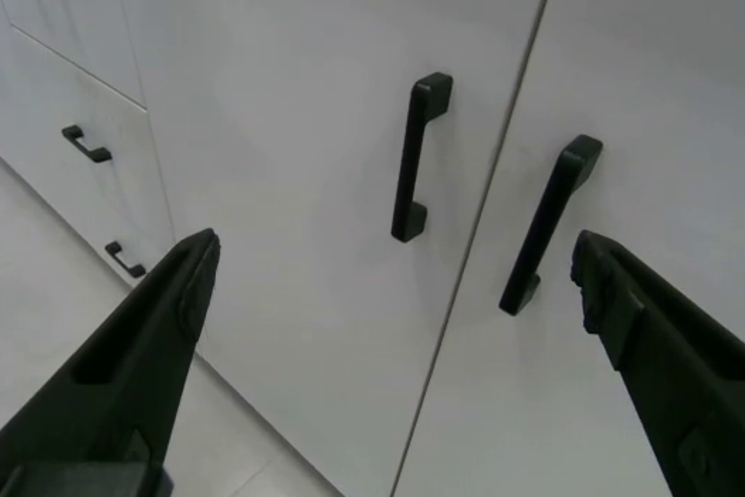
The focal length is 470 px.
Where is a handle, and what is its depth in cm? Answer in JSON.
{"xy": [578, 156], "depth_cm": 18.9}
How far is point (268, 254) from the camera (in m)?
0.45
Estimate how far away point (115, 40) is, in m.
0.47
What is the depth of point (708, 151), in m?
0.17
